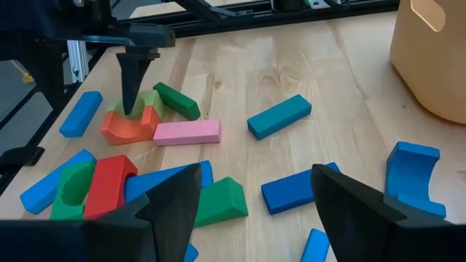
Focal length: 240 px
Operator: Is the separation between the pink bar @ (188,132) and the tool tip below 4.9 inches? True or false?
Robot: false
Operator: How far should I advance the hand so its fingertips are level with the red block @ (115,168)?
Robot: 4 inches
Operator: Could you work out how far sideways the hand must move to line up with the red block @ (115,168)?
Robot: left by 5 inches
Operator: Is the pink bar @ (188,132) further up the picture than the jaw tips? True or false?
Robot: true
